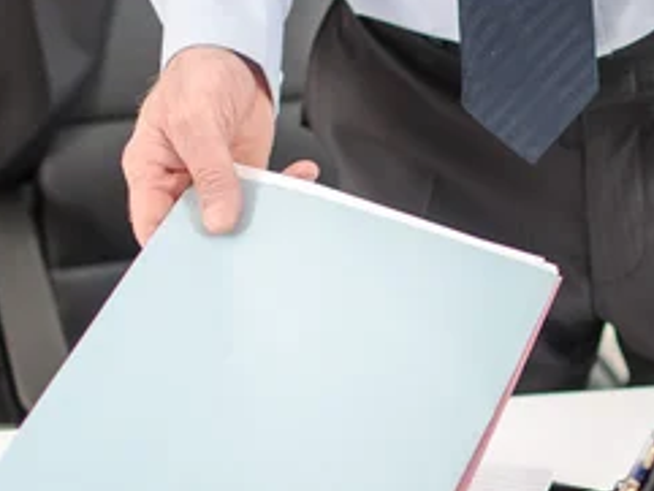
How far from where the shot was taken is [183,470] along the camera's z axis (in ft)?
2.98

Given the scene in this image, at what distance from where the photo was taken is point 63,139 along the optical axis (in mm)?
1724

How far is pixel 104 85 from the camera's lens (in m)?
1.73

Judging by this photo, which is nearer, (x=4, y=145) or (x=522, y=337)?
(x=522, y=337)

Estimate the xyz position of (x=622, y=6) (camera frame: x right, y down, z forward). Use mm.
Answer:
(214, -173, 1202)

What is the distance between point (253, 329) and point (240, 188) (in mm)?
102

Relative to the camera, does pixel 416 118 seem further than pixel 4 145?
No

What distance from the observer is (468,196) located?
4.34ft

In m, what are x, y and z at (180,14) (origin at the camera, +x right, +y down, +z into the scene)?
(-0.10, -0.16, 1.17)

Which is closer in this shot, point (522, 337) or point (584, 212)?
point (522, 337)

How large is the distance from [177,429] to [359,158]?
50 centimetres

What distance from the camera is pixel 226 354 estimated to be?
0.95m

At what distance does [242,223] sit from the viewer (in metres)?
1.01

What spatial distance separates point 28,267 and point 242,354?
0.76 meters

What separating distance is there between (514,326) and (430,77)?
15.8 inches

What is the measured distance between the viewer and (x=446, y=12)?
1.25m

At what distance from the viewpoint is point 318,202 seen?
1.00 m

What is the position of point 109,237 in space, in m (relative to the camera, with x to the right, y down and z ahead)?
(-0.23, -0.01, 1.77)

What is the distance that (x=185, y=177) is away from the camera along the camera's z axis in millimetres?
1084

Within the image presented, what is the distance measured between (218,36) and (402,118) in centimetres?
22

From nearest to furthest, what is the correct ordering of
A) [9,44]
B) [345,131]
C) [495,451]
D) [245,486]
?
[245,486] → [495,451] → [345,131] → [9,44]

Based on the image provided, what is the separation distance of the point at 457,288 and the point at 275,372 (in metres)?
0.11

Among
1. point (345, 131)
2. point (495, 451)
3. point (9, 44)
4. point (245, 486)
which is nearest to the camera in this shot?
point (245, 486)
